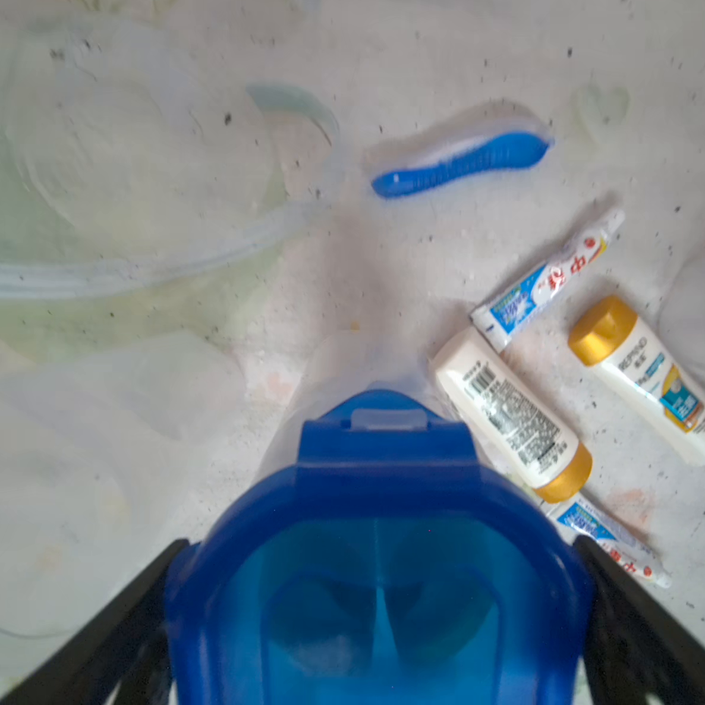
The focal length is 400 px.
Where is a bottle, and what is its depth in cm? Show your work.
Position in the image: (499, 406)
Edge pixels: (443, 346), (578, 490)
Apparent size = √((578 - 443)² + (490 - 346)²) = 197 px
True size ≈ 12.3 cm
Distance = focal length × true size / apparent size = 400 × 12.3 / 197 = 25.0 cm
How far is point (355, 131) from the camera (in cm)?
23.8
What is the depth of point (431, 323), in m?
0.257
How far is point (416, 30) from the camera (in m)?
0.234
